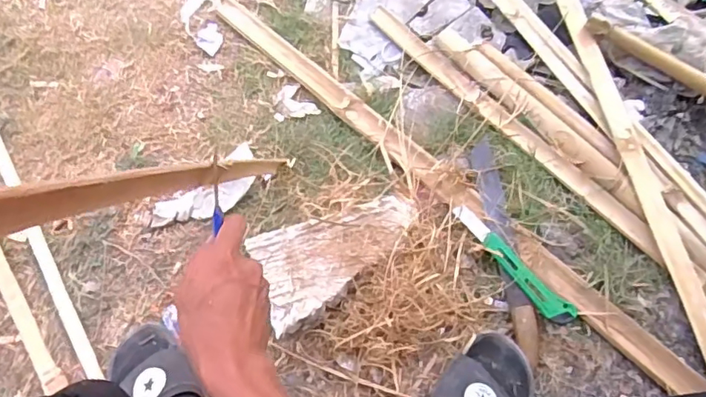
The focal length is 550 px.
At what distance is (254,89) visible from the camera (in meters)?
0.863

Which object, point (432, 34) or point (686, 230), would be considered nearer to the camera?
point (686, 230)

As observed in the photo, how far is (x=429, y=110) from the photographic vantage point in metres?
0.822

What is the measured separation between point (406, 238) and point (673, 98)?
46.0cm

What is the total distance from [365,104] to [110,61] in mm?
430

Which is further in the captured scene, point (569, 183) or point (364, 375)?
point (569, 183)

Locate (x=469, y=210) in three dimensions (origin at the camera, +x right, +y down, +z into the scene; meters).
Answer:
(0.156, 0.016, 0.735)

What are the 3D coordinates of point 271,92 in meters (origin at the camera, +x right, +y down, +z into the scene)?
(-0.128, -0.168, 0.858)

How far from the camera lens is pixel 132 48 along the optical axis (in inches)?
35.55

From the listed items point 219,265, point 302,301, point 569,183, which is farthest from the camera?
point 569,183

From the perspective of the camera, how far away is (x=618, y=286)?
69.0 cm

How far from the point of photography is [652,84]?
0.797 meters

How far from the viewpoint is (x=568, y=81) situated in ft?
2.649

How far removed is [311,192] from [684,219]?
48.8 centimetres

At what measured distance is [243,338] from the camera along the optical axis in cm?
40.9

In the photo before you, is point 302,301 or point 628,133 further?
point 628,133

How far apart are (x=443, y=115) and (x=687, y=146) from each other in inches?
13.60

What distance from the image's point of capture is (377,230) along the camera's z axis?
27.16 inches

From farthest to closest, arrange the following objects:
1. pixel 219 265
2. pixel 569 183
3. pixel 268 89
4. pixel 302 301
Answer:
1. pixel 268 89
2. pixel 569 183
3. pixel 302 301
4. pixel 219 265

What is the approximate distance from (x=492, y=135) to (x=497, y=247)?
0.175 metres

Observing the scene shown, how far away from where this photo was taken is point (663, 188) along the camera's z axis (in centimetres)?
72.4

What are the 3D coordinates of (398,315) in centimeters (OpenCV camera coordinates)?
(5.6, 14.2, 66.4)

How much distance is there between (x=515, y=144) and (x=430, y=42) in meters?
0.232
